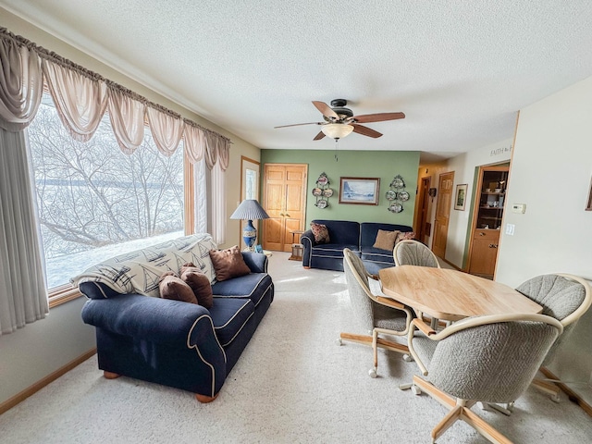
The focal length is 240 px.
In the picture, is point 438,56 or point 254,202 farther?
point 254,202

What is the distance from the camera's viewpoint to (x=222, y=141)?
3611mm

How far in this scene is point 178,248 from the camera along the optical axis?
237 centimetres

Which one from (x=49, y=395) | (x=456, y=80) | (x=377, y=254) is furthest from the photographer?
(x=377, y=254)

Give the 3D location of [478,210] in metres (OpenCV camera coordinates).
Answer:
(3.27, -0.21, 4.32)

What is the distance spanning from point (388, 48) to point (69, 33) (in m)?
2.11

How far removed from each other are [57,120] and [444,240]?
6353mm

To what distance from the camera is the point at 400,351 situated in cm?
206

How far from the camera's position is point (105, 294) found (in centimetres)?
161

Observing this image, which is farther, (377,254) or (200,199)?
(377,254)

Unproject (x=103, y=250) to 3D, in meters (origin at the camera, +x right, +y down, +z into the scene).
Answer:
(-1.68, 0.25, 2.10)

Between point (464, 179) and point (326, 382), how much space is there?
15.6 feet

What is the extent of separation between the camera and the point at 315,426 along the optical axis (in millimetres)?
1443

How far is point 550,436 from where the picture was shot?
4.74 feet

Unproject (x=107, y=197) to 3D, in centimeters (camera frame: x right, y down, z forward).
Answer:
(-164, -21, 210)

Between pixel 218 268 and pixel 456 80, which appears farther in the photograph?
pixel 218 268

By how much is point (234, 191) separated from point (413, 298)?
11.5ft

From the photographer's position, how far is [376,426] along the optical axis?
1.46 meters

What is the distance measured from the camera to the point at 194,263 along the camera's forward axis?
2.41 metres

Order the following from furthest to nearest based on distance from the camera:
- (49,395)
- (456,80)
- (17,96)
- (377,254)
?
(377,254) → (456,80) → (49,395) → (17,96)

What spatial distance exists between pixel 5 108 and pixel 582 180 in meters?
3.78

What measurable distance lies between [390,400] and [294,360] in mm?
756

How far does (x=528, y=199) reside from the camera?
2303 millimetres
